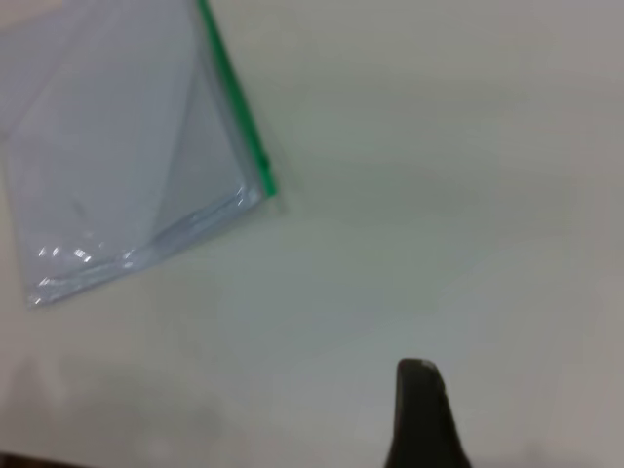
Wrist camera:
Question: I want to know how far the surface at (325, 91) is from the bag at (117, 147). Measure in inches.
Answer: 7.7

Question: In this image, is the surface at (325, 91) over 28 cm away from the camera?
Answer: yes

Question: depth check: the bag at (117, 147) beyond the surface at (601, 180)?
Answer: yes

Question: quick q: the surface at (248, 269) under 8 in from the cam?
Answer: no

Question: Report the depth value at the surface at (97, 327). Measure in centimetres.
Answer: 48.7

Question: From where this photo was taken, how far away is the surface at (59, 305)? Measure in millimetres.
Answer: 499

